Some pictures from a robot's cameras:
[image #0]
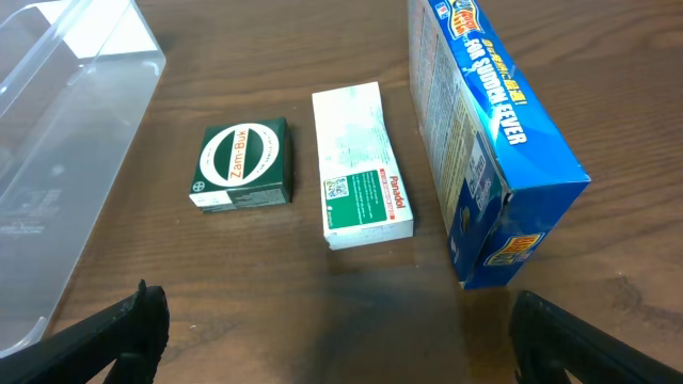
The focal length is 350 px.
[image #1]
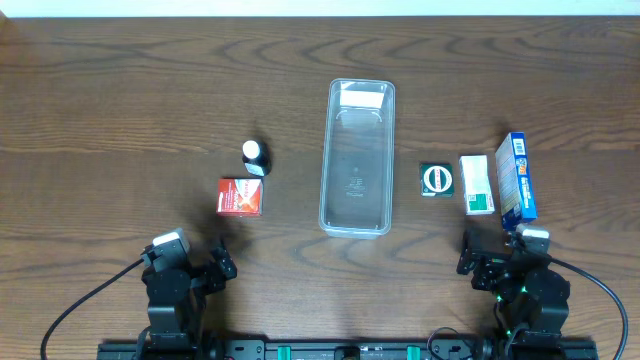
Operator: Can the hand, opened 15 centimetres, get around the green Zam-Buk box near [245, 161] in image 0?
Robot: yes
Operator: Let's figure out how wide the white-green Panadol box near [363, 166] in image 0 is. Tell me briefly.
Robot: Something like 4.8 centimetres.
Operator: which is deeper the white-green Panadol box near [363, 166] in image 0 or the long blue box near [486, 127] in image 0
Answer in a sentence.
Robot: The white-green Panadol box sits farther back.
